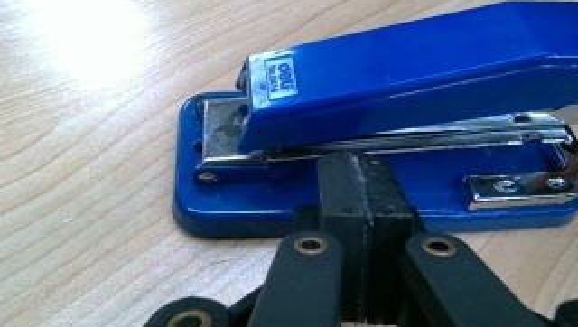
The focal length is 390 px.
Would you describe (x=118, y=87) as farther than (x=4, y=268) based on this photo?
Yes

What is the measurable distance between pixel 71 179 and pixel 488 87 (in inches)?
4.73

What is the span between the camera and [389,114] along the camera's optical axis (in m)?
0.10

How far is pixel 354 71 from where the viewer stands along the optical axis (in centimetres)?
9.7

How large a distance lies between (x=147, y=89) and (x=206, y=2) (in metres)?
0.06

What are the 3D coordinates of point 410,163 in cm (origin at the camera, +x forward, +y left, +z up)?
(12.3, -3.9, 0.0)

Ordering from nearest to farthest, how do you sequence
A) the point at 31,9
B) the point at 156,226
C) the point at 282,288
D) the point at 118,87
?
1. the point at 282,288
2. the point at 156,226
3. the point at 118,87
4. the point at 31,9

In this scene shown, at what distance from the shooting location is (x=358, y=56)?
99 millimetres

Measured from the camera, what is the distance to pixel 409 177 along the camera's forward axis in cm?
12.0

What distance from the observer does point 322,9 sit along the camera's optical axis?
186 millimetres

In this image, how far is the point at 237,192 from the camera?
11.2cm

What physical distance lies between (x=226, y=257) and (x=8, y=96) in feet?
0.32

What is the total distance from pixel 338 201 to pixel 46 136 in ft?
0.36

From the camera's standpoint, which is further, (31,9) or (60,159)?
(31,9)

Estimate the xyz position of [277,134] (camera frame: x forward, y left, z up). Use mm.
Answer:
(99, 3, 7)

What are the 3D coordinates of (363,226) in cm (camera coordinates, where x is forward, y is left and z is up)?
(6.2, -1.2, -1.0)

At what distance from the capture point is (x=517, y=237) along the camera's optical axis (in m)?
0.12

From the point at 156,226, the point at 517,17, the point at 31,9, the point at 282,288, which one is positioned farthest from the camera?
the point at 31,9

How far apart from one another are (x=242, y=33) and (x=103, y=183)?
0.284ft

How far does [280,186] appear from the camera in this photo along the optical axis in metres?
0.11

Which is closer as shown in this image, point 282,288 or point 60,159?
point 282,288

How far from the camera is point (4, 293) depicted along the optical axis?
102 mm

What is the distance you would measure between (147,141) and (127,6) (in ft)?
0.25
